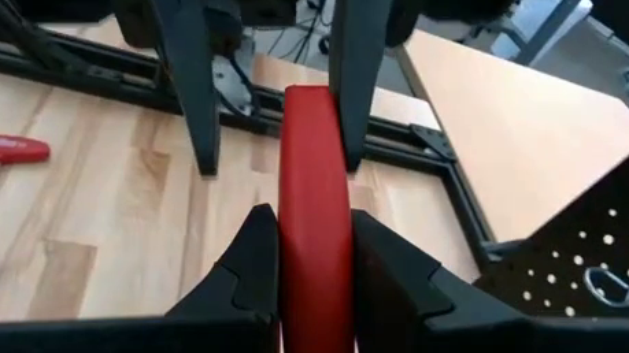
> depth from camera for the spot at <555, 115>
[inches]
38.8 inches or so.
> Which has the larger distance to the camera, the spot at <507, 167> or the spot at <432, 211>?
I'd go with the spot at <507, 167>.
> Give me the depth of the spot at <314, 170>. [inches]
About 3.7 inches from the camera.
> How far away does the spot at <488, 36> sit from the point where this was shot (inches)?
The depth is 123.4 inches.
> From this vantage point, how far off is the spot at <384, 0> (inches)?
Around 4.3 inches.
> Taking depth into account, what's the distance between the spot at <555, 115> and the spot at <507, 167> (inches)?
Approximately 13.7 inches.
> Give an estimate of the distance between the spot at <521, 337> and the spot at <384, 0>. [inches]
I'd say 3.5 inches.
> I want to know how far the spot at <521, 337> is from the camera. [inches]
About 1.7 inches from the camera.
